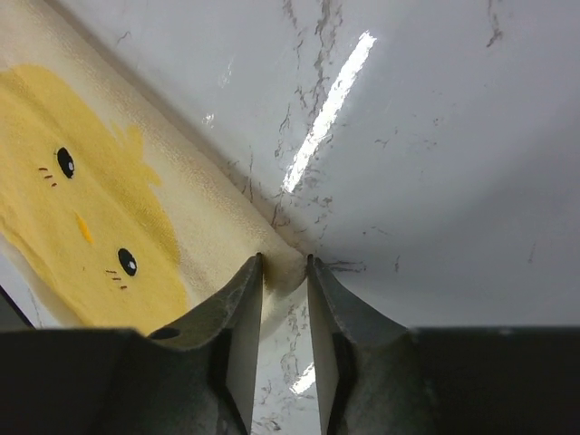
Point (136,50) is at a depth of 6.5 in.
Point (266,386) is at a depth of 7.9 in.
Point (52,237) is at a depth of 10.5 in.
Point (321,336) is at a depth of 3.8 in.
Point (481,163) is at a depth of 4.2 in.
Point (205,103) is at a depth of 6.1 in.
